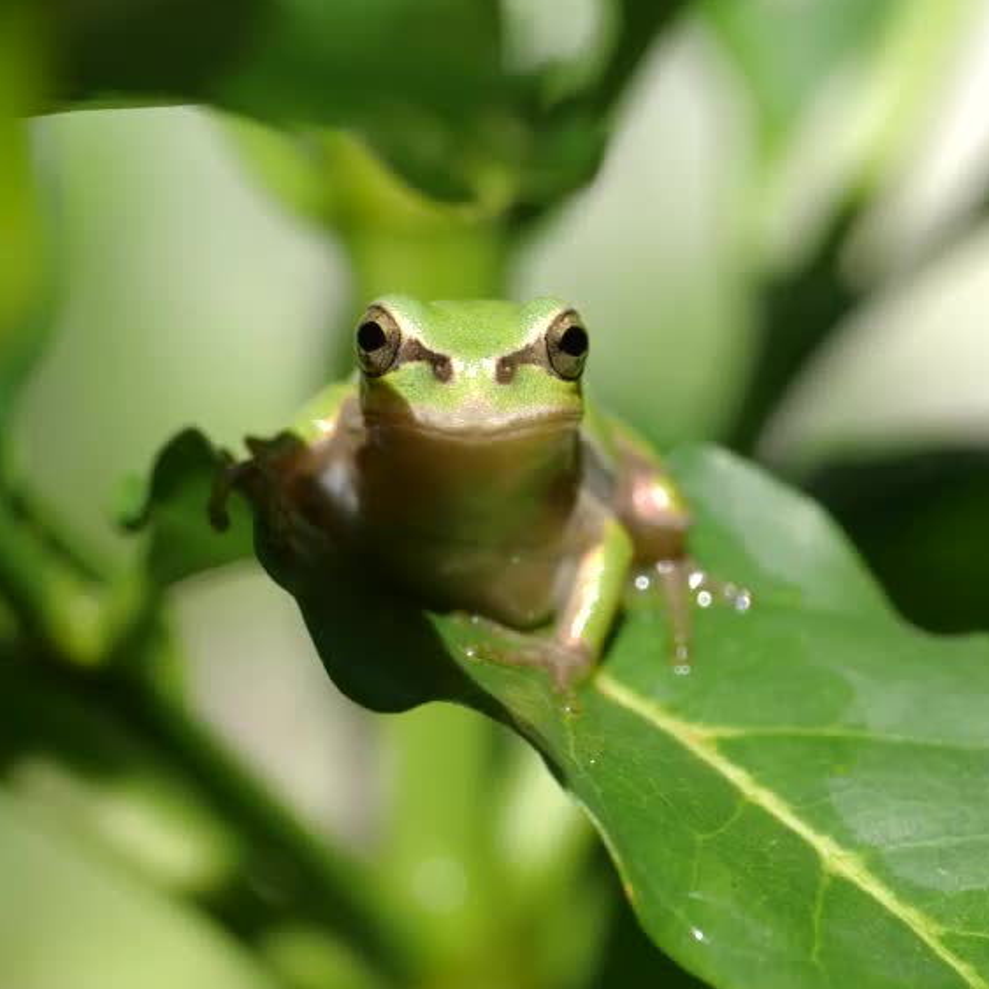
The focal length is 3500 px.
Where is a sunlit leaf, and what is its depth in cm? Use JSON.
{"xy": [872, 838], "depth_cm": 13.9}
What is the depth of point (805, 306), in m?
0.190
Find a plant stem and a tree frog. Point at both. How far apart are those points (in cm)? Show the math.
Plant stem: at (129, 678), depth ≈ 15.2 cm
Tree frog: at (480, 480), depth ≈ 18.2 cm
Offset in the image plane ≈ 1.5 cm
Depth offset = 18.2 - 15.2 = 3.0 cm
Distance = √(offset in the image plane² + depth offset²) = √(1.5² + 3.0²) = 3.4 cm
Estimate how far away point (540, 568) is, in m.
0.182
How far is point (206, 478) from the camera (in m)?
0.142
